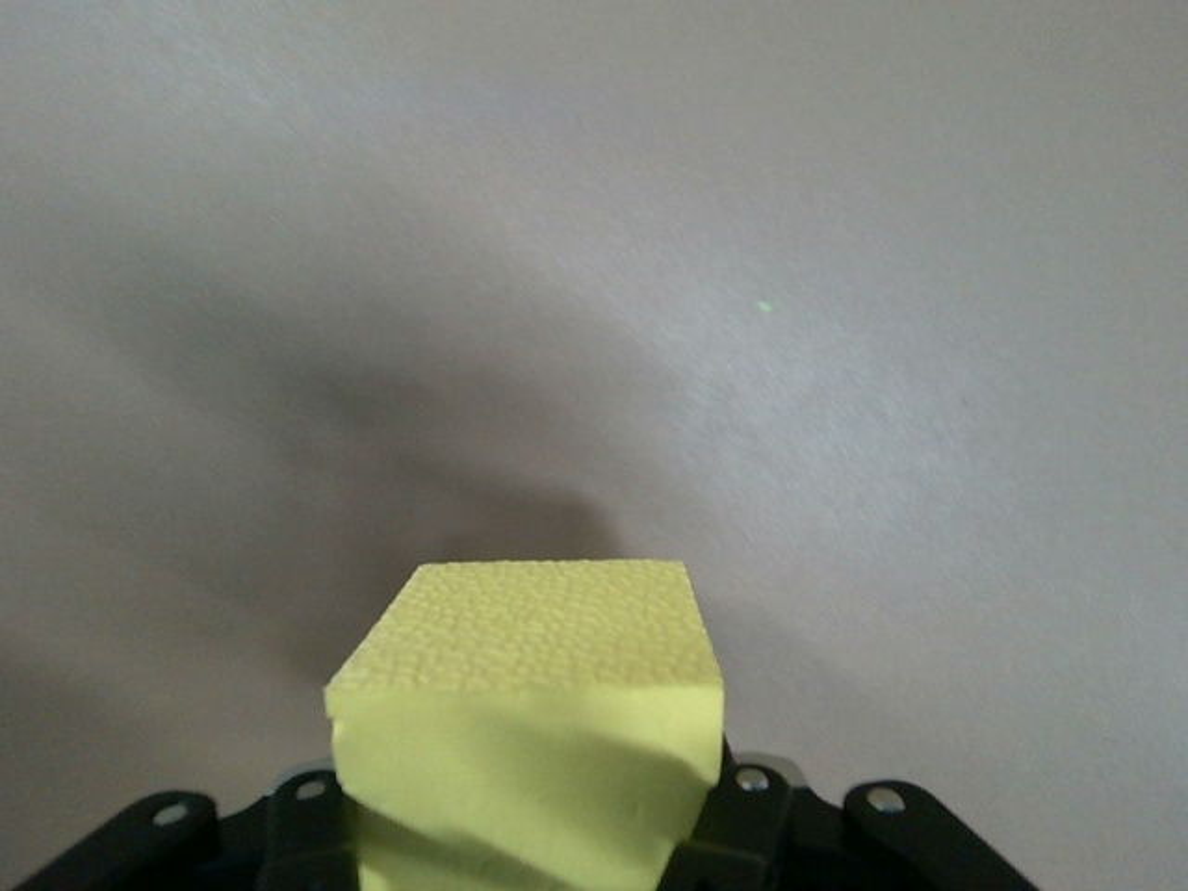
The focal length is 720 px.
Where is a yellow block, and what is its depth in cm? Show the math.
Pixel: (526, 710)
Opposite edges: (335, 725), (721, 725)
Size in the image = 721 − 335 = 386 px
Actual size ≈ 5.7 cm
Depth = focal length × actual size ÷ size in the image = 720 × 5.7 ÷ 386 = 10.6 cm
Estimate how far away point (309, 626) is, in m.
0.213
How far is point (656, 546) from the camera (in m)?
0.210
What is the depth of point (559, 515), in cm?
20.9
